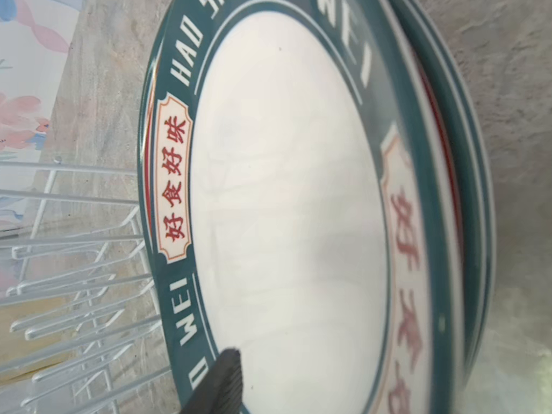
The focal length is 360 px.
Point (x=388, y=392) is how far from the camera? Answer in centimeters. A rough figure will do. 8
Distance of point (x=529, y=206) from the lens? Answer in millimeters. 96
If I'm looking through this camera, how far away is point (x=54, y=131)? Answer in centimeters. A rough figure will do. 51
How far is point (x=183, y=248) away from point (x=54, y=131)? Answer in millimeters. 409
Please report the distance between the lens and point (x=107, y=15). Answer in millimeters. 320
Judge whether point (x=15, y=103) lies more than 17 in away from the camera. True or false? true
